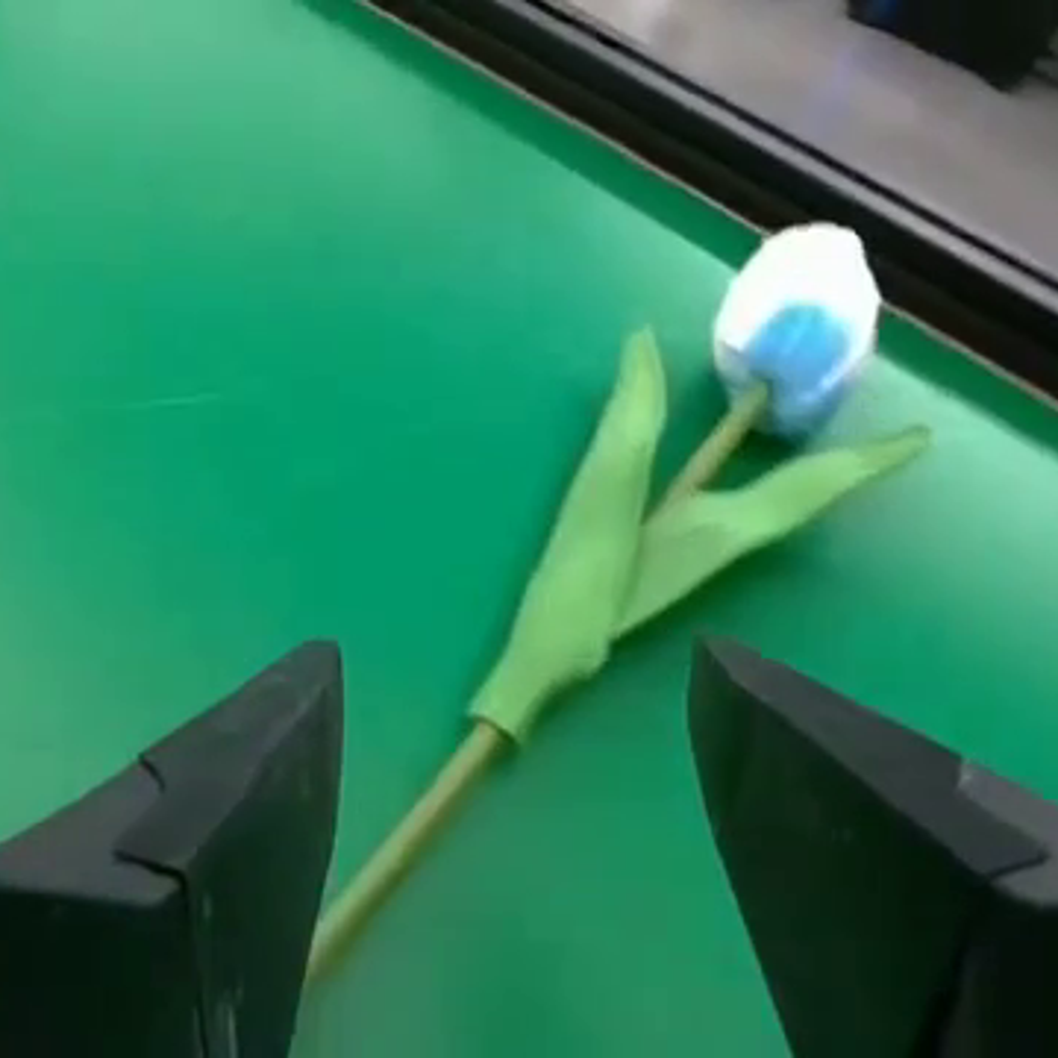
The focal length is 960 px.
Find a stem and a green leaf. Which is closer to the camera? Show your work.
Stem: pixel (389, 862), depth ≈ 14.0 cm
Green leaf: pixel (571, 592), depth ≈ 16.7 cm
Depths: 14.0 < 16.7
Closer to the camera: stem
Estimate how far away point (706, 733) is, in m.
0.110
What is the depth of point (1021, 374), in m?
0.238
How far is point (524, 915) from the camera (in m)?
0.140
